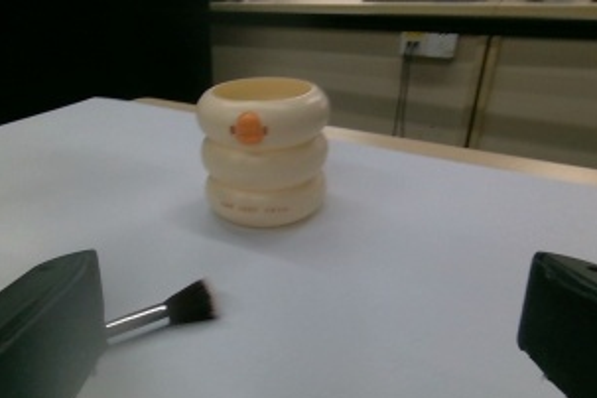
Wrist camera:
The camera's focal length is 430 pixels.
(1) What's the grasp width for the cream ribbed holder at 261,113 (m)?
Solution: 0.096
